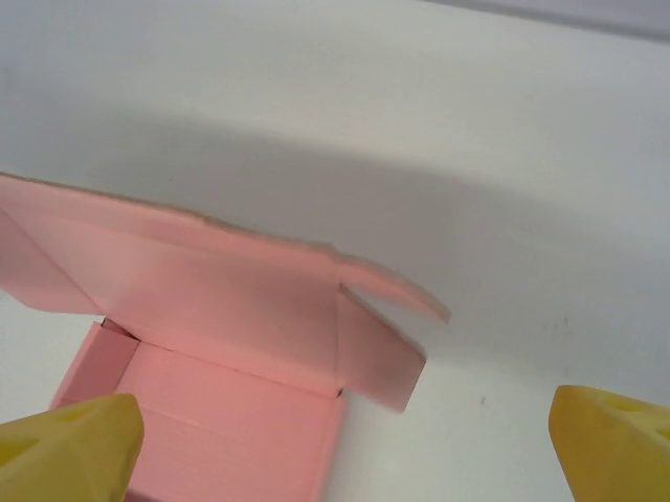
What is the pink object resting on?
The pink cardboard box is on a white surface.
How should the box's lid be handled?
Move it gently along its fold, without crushing the thin cardboard or bending the side flaps.
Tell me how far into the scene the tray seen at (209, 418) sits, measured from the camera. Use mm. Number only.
248
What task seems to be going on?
The gripper seems to be opening or closing a cardboard box.
